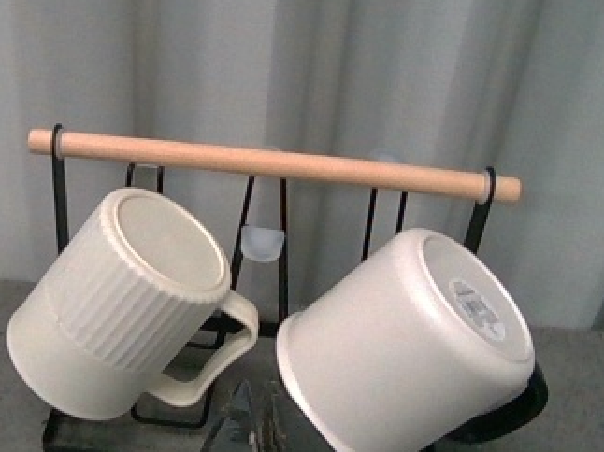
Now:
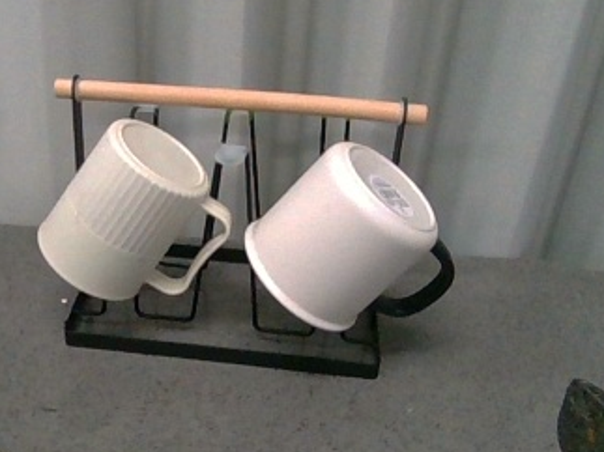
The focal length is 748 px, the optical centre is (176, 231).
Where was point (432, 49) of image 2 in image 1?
[500, 80]
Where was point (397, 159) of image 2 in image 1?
[476, 245]
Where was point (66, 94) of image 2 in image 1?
[44, 149]
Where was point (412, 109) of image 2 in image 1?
[501, 184]
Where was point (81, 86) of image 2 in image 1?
[63, 141]
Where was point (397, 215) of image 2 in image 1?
[486, 341]
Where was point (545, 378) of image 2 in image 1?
out of view
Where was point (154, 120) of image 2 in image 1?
[158, 182]
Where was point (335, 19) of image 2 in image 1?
[383, 42]
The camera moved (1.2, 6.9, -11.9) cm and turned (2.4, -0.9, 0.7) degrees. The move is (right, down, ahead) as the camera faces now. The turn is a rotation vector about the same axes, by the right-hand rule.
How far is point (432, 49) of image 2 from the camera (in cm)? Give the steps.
Same point in image 1: (500, 80)
Lens distortion: small
Without the rotation = (500, 80) rotated by (-2.4, 0.9, -0.7) degrees = (510, 107)
Shift in x = 510 - 432 = 78 px
Pixels from centre = 510 - 176 = 334 px
Depth = (focal length × move right - pixels from centre × move ahead) / shift = (748 × 1.2 - 334 × (-11.9)) / 78 = (897.6 - (-3974.6)) / 78 = 4872.2 / 78 = 62.5 cm
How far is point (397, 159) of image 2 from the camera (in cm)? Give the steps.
Same point in image 1: (476, 245)
Lens distortion: small
Without the rotation = (476, 245) rotated by (-2.4, 0.9, -0.7) degrees = (491, 273)
Shift in y = 273 - 159 = 114 px
Pixels from centre = 273 - 231 = 42 px
Depth = (focal length × move down - pixels from centre × move ahead) / shift = (748 × 6.9 - 42 × (-11.9)) / 114 = (5161.2 - (-499.8)) / 114 = 5661 / 114 = 49.7 cm
